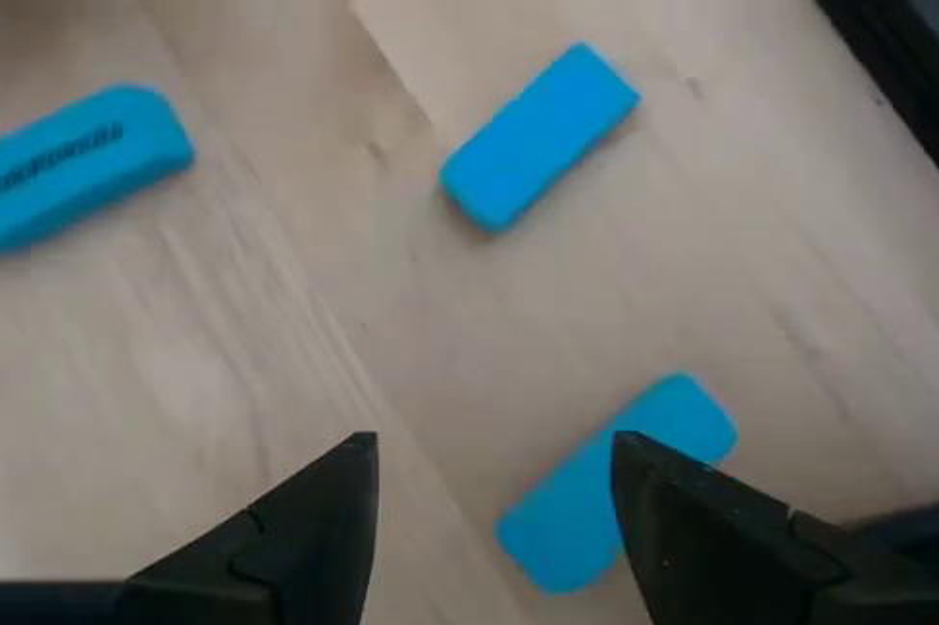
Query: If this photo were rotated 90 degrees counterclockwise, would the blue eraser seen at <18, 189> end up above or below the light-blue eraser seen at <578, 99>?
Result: below
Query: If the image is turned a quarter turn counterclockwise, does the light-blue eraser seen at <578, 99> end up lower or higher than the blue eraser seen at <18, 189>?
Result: higher
